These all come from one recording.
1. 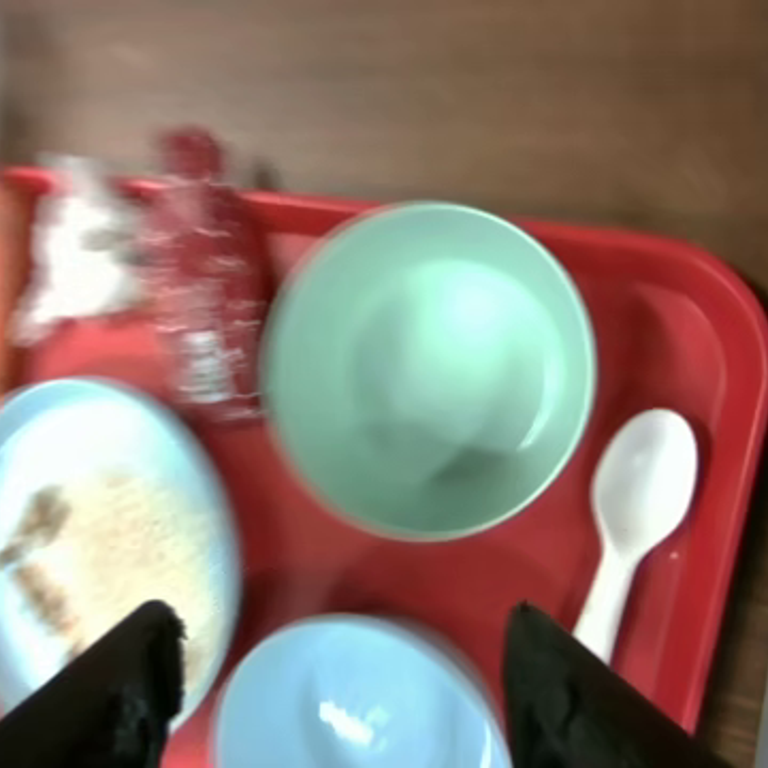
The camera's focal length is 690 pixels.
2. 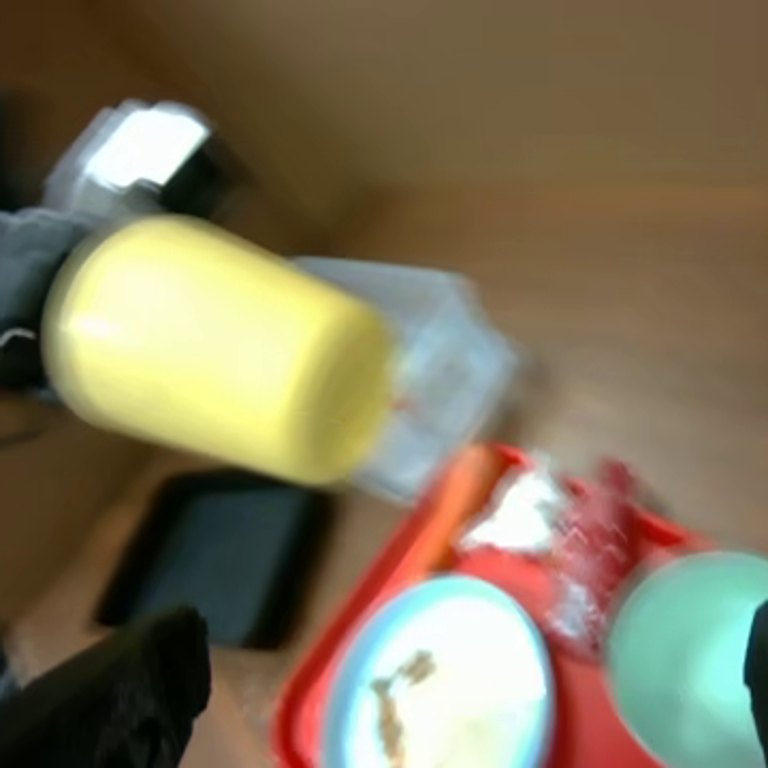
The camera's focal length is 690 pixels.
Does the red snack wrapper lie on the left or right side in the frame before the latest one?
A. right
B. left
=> B. left
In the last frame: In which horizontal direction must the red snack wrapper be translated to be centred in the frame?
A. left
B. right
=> A. left
